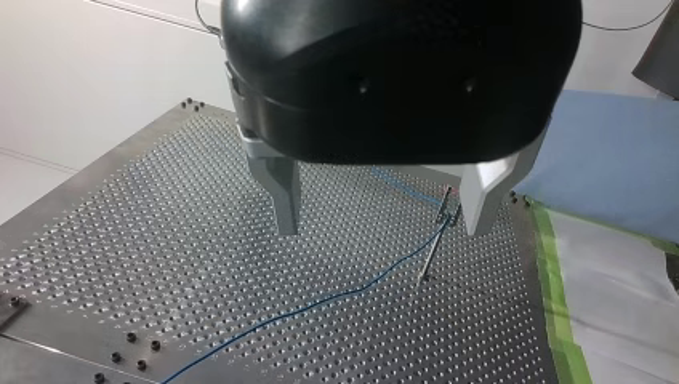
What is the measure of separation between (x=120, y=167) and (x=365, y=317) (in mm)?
503

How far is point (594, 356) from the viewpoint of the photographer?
71.8 cm

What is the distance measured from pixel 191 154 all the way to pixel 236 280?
35.9cm

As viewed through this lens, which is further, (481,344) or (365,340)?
(481,344)

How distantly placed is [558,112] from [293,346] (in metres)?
1.128

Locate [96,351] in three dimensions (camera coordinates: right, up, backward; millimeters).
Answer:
(-274, -159, -539)

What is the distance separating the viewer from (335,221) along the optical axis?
85.5 cm

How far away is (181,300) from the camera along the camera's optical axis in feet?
2.059

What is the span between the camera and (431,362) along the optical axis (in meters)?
0.633

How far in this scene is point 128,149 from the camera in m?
0.897

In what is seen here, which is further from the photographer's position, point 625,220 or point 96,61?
point 96,61

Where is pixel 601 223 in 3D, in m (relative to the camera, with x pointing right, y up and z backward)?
(0.574, -0.036, -1.095)

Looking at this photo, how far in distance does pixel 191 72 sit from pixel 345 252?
1.091 metres

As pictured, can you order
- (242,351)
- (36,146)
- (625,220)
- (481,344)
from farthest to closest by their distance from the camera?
(36,146), (625,220), (481,344), (242,351)

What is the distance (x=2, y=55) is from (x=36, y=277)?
1.513 meters

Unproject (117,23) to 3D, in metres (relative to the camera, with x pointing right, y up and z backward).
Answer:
(-0.724, 0.587, -1.557)

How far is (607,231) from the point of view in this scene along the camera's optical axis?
1.063 meters

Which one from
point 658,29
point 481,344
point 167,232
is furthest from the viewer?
point 658,29

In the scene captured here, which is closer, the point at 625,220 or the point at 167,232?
the point at 167,232

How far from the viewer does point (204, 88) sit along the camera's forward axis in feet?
5.347

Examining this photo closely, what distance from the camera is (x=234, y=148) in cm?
99.5

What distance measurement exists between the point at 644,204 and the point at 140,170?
3.776 feet

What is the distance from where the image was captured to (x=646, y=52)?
147.7 centimetres
